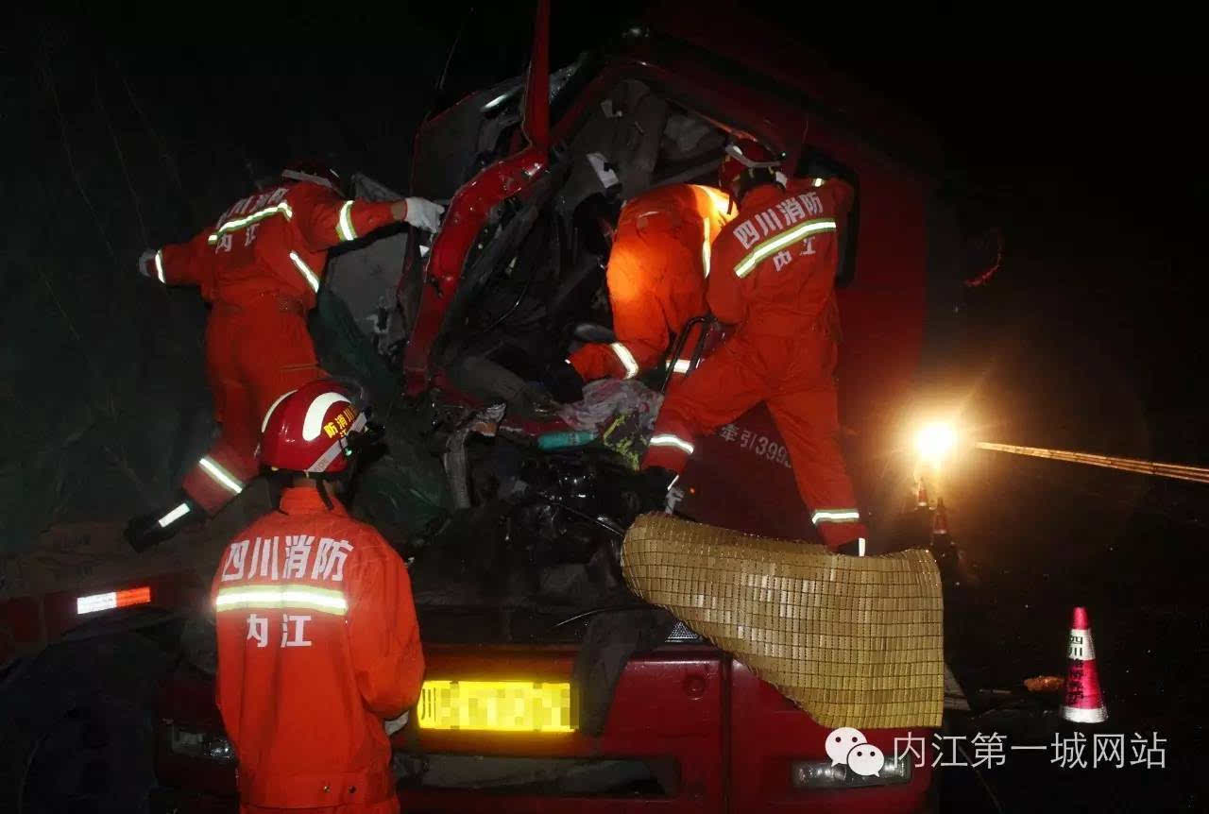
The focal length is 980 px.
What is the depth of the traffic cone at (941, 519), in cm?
643.0
